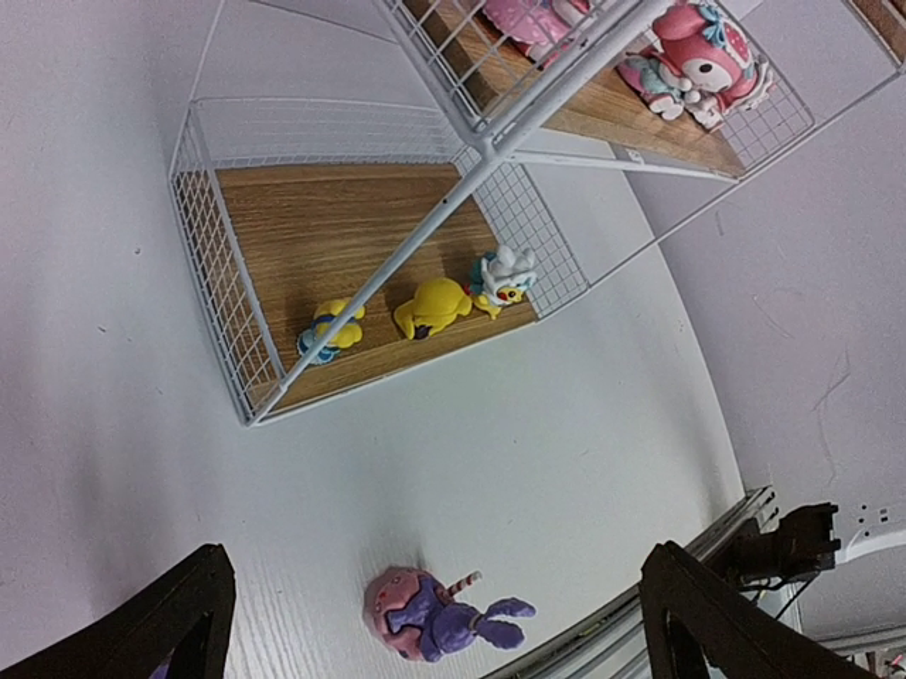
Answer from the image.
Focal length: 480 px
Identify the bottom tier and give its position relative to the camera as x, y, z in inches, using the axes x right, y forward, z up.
(-3.7, 14.1, 3.2)
